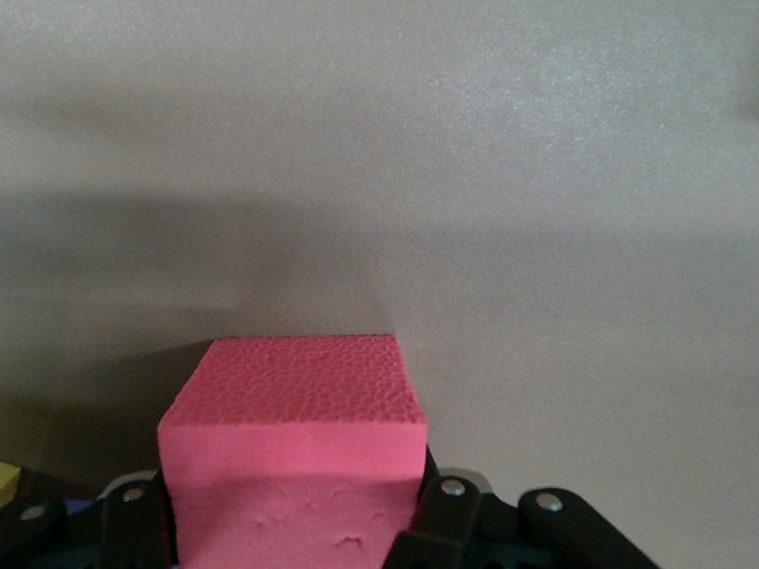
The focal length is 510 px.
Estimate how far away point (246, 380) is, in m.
0.130
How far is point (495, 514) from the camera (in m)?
0.110
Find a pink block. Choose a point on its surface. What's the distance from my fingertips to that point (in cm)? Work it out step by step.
Where the fingertips would meet: pixel (305, 439), depth ≈ 16.4 cm
Pink block: pixel (292, 437), depth ≈ 10.7 cm
Forward = object depth − fingertip depth = 10.7 − 16.4 = -5.7 cm
Right of the fingertips ≈ 0.1 cm
Down from the fingertips ≈ -2.1 cm
Straight-line distance = √(forward² + right² + down²) = √((-5.7)² + 0.1² + (-2.1)²) = 6.1 cm
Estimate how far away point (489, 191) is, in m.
0.159
